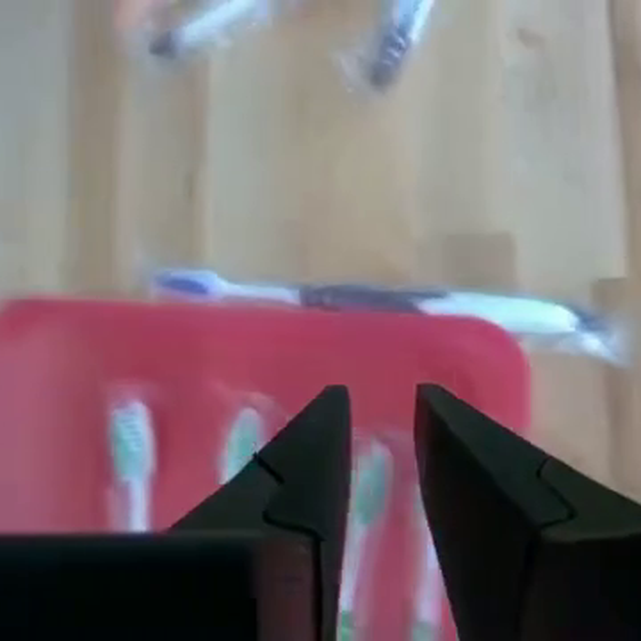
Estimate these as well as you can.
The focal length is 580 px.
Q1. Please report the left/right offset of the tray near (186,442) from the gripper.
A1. 7.5 cm left

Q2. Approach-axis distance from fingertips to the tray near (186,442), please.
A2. 11.5 cm

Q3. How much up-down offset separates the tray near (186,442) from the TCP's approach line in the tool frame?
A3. 8.1 cm down

